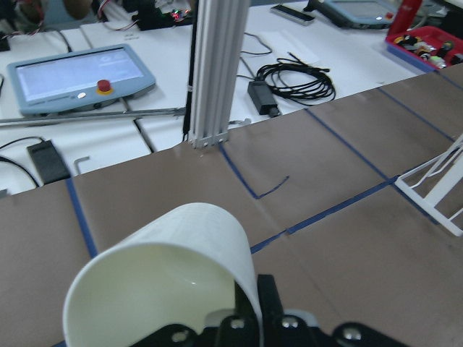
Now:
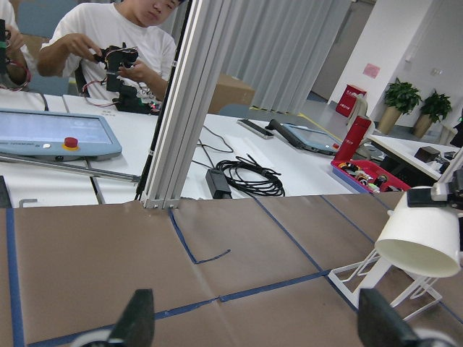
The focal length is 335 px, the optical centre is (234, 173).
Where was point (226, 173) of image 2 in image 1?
[268, 80]
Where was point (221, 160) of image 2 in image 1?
[261, 67]
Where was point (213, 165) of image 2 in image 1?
[253, 75]
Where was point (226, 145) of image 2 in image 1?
[263, 45]
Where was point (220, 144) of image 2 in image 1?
[256, 45]
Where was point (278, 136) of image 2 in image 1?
[320, 18]
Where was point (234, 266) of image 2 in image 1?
[296, 193]
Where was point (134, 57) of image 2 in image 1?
out of view
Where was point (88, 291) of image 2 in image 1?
hidden
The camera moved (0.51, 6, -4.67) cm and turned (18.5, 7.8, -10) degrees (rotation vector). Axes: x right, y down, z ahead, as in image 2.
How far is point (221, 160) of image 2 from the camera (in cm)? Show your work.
Match in image 1: (261, 67)
Lens distortion: small
With the camera's turn undone = (261, 67) rotated by (-18.5, -7.8, 10) degrees = (223, 180)
Disparity in y = 180 − 160 = 20 px
Pixels from centre = 180 − 173 = 7 px
Depth = (focal length × move down − pixels from centre × move ahead) ÷ disparity = (335 × 6 − 7 × (-4.67)) ÷ 20 = (2010 − (-32.69)) ÷ 20 = 2042.69 ÷ 20 = 102.1 cm
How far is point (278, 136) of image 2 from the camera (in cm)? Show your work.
Match in image 1: (320, 18)
Lens distortion: small
With the camera's turn undone = (320, 18) rotated by (-18.5, -7.8, 10) degrees = (282, 149)
Disparity in y = 149 − 136 = 13 px
Pixels from centre = 149 − 173 = -24 px
Depth = (focal length × move down − pixels from centre × move ahead) ÷ disparity = (335 × 6 − (-24) × (-4.67)) ÷ 13 = (2010 − 112.08) ÷ 13 = 1897.92 ÷ 13 = 146.0 cm
